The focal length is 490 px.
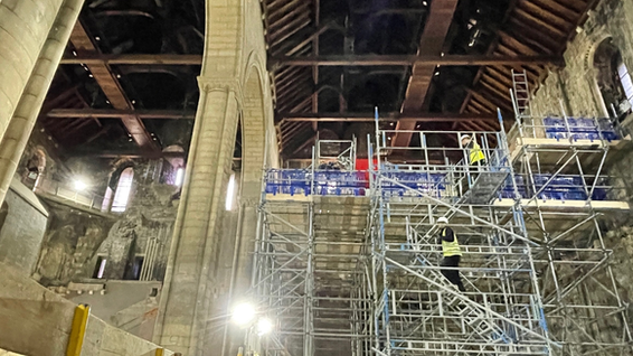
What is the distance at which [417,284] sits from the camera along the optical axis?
1279cm

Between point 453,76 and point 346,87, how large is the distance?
3998 mm

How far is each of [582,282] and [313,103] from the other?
35.7 ft

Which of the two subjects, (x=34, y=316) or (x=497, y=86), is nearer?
(x=34, y=316)

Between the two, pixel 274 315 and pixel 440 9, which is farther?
pixel 440 9

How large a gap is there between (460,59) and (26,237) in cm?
1550

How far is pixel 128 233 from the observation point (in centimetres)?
2042

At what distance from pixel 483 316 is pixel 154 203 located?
16.4m

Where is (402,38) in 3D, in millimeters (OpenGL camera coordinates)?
(2904, 4760, -16923)

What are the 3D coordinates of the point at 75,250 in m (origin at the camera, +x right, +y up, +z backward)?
(-10.16, -3.04, -20.10)

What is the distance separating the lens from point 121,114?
17707 mm

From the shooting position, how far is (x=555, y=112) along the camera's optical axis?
13561 mm

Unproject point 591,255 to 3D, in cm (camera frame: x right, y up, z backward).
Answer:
(613, -174, -1109)

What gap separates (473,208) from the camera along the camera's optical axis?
10677 millimetres

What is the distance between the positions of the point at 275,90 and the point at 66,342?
1564cm

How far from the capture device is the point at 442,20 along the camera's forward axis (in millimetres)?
13170

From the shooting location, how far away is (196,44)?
16776mm

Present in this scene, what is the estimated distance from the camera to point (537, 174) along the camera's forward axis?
10.9 m

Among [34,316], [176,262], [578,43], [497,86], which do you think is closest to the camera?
[34,316]

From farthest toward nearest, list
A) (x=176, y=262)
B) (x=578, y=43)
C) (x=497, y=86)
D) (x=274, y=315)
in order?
(x=497, y=86) → (x=578, y=43) → (x=274, y=315) → (x=176, y=262)

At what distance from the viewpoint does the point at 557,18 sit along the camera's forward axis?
42.9 ft

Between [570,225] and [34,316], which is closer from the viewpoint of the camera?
[34,316]

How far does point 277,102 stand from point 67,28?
13466mm
